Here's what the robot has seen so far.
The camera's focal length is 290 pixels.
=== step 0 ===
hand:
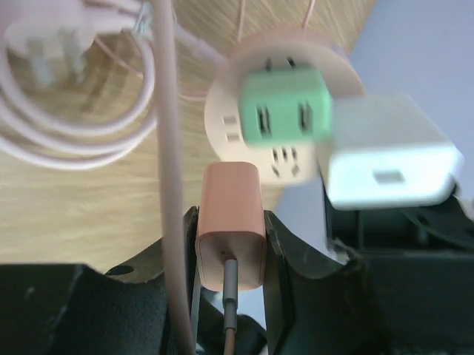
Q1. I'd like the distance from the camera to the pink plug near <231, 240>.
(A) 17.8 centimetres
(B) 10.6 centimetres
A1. B

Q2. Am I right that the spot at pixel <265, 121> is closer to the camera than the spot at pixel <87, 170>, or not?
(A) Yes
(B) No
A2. A

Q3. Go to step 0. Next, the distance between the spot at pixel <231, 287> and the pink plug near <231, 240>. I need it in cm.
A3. 1.6 centimetres

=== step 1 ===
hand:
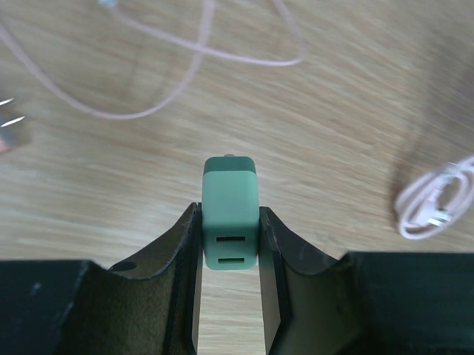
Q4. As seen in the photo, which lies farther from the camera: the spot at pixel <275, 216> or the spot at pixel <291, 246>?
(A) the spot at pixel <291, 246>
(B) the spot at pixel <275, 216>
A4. B

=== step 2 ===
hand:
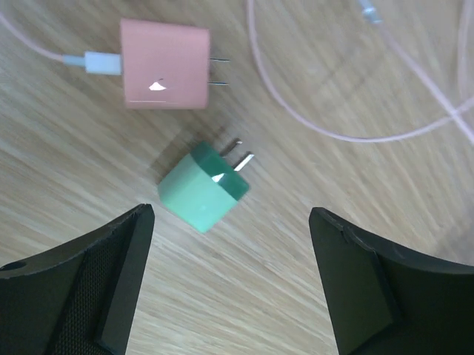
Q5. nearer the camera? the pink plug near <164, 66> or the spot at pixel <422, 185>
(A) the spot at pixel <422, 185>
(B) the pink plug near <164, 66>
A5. B

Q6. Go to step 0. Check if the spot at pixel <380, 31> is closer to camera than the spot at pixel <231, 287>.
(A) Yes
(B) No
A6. B

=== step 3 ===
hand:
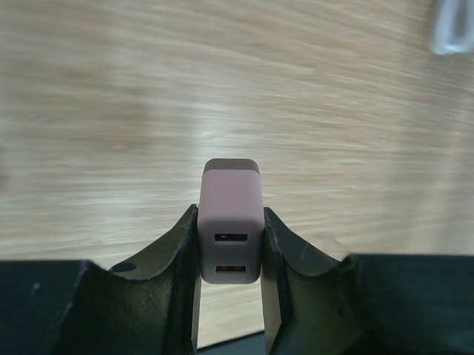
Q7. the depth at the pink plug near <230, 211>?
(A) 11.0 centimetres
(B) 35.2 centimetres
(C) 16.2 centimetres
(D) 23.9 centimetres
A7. A

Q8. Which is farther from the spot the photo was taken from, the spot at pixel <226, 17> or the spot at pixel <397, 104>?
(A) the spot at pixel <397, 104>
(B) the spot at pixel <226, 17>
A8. A

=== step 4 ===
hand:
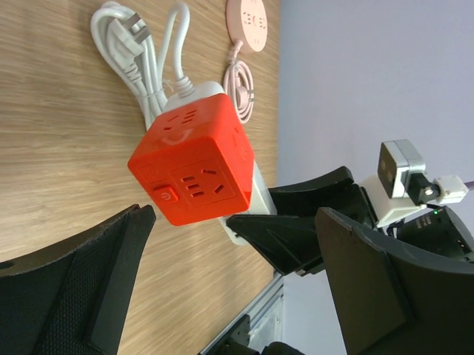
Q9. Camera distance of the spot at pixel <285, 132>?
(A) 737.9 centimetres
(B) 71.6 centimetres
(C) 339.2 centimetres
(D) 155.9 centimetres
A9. B

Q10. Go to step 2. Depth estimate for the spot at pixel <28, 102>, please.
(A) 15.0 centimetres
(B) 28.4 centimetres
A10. A

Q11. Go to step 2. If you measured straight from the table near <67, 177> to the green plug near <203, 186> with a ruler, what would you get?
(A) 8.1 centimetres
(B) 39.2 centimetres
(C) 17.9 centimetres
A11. A

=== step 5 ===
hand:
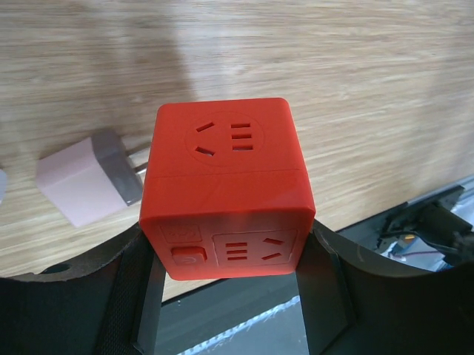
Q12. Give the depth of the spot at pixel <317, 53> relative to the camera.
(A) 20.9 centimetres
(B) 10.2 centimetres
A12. A

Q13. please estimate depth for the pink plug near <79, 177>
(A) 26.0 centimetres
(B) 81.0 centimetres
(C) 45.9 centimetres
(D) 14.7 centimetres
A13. D

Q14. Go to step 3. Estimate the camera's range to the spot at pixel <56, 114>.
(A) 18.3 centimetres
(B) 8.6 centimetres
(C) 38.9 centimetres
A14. A

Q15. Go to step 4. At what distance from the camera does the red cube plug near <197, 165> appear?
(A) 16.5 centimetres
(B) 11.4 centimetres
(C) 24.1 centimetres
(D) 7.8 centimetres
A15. A

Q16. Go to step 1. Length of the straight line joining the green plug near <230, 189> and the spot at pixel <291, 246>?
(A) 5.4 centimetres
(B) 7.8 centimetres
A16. A

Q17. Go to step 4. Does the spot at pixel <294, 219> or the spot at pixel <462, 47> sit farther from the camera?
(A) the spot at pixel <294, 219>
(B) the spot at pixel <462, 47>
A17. B

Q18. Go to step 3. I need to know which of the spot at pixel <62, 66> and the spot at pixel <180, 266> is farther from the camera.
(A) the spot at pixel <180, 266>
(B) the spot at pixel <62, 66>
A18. B

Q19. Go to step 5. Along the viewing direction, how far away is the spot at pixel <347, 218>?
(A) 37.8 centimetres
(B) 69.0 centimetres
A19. A

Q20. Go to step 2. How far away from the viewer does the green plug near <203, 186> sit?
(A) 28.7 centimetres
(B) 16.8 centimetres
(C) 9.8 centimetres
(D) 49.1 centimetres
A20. B

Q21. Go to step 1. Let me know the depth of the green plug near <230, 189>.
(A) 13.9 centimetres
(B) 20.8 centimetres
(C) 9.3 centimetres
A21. A

